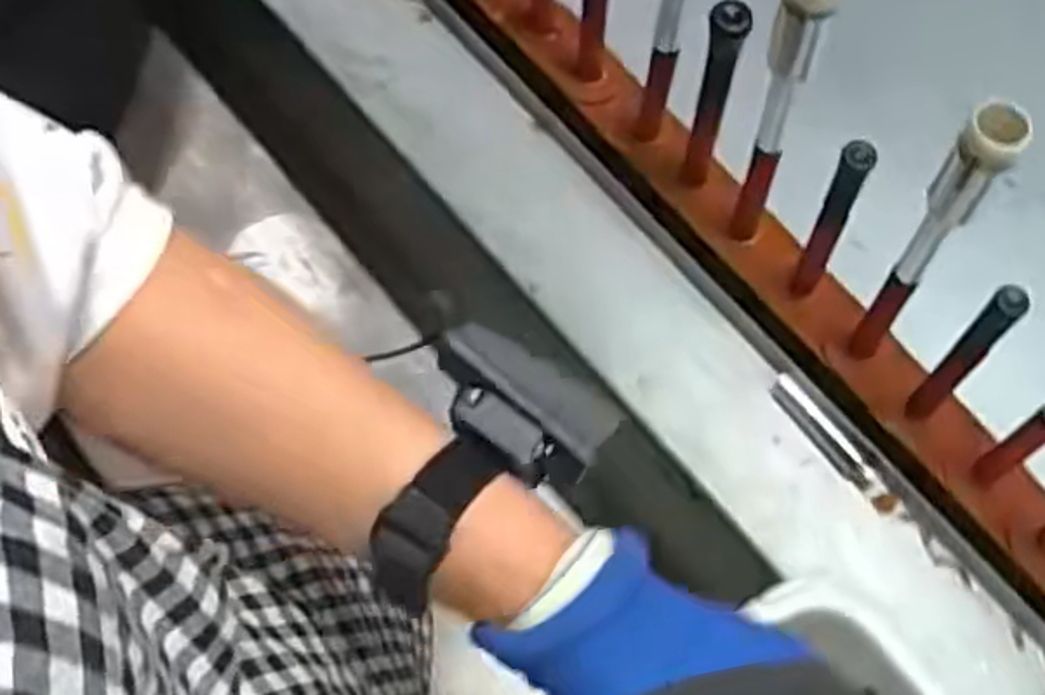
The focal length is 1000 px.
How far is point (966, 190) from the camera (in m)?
0.446
